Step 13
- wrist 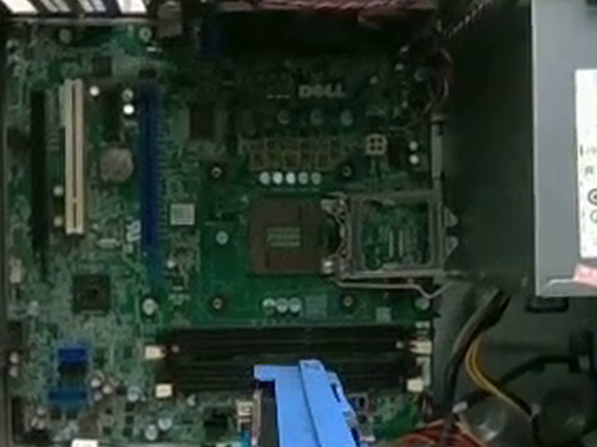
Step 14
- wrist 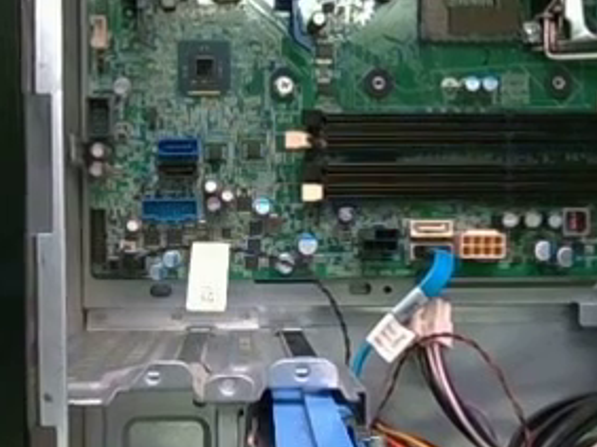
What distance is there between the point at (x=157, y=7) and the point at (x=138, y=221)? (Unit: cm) roughly 8.8 centimeters
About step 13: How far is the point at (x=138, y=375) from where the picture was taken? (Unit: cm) roughly 47.4 centimeters
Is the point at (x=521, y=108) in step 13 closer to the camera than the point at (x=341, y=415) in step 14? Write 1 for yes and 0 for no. 0
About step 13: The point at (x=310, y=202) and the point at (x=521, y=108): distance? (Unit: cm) roughly 15.4 centimeters
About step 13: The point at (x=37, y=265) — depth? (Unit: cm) roughly 47.0 centimeters
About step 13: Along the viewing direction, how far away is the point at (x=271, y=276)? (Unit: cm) roughly 48.1 centimeters
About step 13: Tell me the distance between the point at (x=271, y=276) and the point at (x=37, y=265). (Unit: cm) roughly 13.4 centimeters
